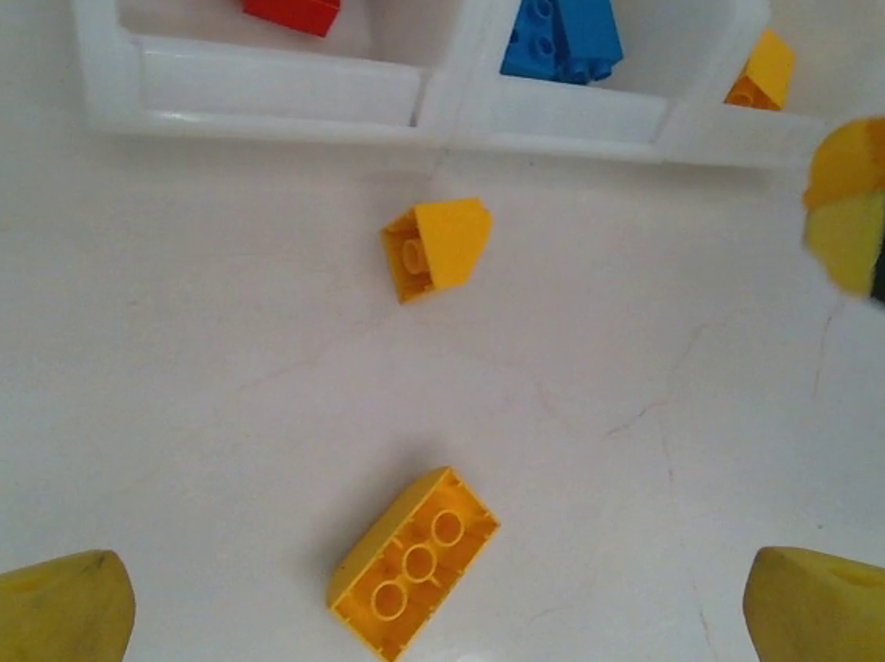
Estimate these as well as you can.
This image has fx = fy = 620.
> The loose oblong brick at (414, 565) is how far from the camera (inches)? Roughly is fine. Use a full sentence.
From the lens, the loose oblong brick at (414, 565) is about 9 inches away.
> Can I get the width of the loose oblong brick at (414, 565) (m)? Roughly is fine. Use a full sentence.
From the image, the width of the loose oblong brick at (414, 565) is estimated at 0.04 meters.
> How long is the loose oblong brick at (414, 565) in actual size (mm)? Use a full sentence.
The maximum extent of the loose oblong brick at (414, 565) is roughly 62 millimeters.
